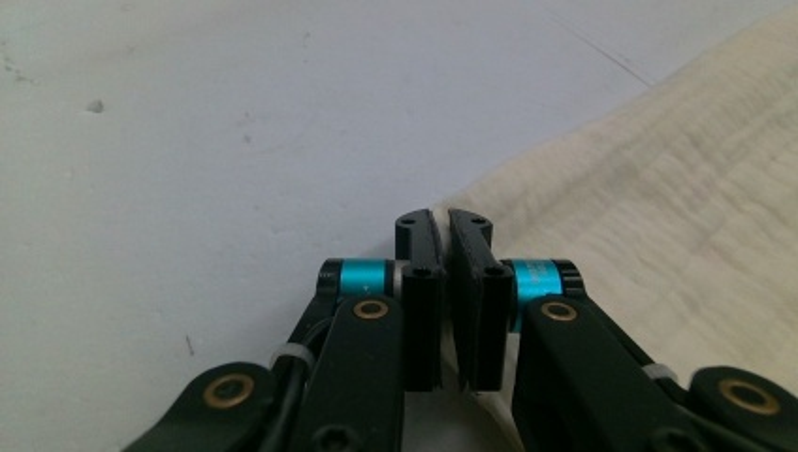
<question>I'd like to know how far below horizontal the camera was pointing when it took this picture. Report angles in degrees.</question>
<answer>about 57°</answer>
